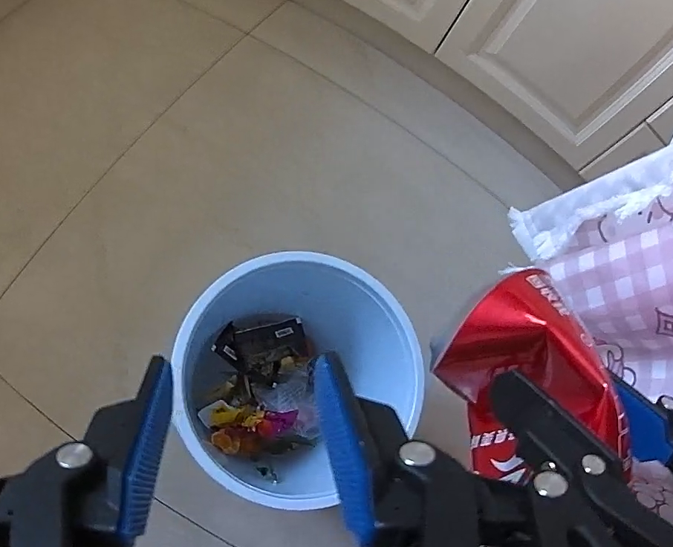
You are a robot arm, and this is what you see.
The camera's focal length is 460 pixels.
> Which of the point at <573, 14> and the point at <475, 144> is at the front, depth-wise?
It's the point at <573, 14>.
> closer to camera: the point at <98, 385> or the point at <402, 489>?
The point at <402, 489> is nearer the lens.
> camera distance: the point at <429, 308> less than the point at <203, 507>?
Nope.
